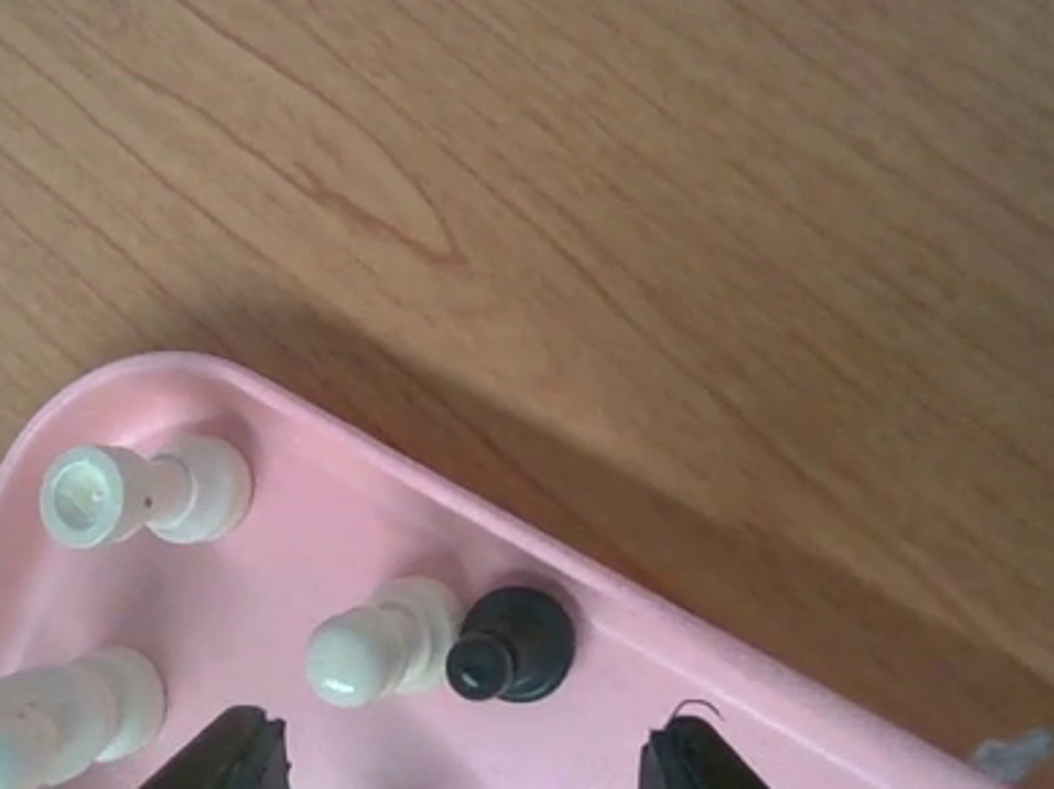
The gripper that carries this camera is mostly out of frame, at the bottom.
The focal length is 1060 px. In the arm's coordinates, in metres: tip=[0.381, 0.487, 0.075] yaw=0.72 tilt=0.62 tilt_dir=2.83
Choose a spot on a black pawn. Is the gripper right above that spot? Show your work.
Black pawn: at (512, 644)
Where the gripper would land: (606, 673)
Gap right in the picture ≈ -0.008 m
Gap up in the picture ≈ 0.006 m
Picture right, in the arm's axes = (cos(yaw), sin(yaw)) = (cos(0.72), sin(0.72)) = (0.752, 0.659)
Picture up, in the arm's axes = (-sin(yaw), cos(yaw)) = (-0.659, 0.752)
Move = gap right · picture right + gap up · picture up = -0.008 · (0.752, 0.659) + 0.006 · (-0.659, 0.752) = (-0.010, -0.001) m
Goal = tip + move = (0.381, 0.487) + (-0.010, -0.001) = (0.371, 0.486) m
Length of the move = √((-0.010)² + (-0.001)²) = 0.010 m
Lined up (within 0.02 m)? 0.010 < 0.02, so yes
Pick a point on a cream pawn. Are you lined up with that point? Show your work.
Cream pawn: at (379, 644)
Where the gripper would land: (606, 673)
Gap right in the picture ≈ -0.023 m
Gap up in the picture ≈ 0.006 m
Picture right, in the arm's axes = (cos(yaw), sin(yaw)) = (cos(0.72), sin(0.72)) = (0.752, 0.659)
Picture up, in the arm's axes = (-sin(yaw), cos(yaw)) = (-0.659, 0.752)
Move = gap right · picture right + gap up · picture up = -0.023 · (0.752, 0.659) + 0.006 · (-0.659, 0.752) = (-0.021, -0.011) m
Goal = tip + move = (0.381, 0.487) + (-0.021, -0.011) = (0.360, 0.476) m
Length of the move = √((-0.021)² + (-0.011)²) = 0.024 m
Lined up (within 0.02 m)? 0.024 ≥ 0.02, so no
